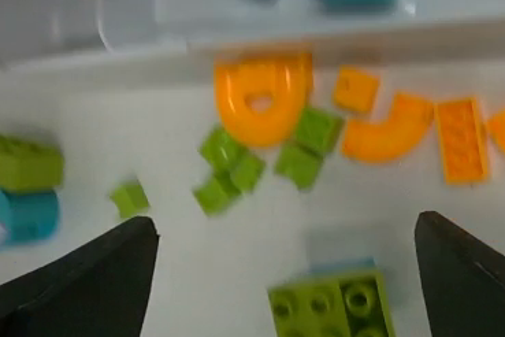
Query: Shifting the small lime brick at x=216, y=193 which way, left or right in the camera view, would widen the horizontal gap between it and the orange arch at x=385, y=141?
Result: Left.
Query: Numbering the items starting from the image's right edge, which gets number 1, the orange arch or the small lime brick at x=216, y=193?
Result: The orange arch.
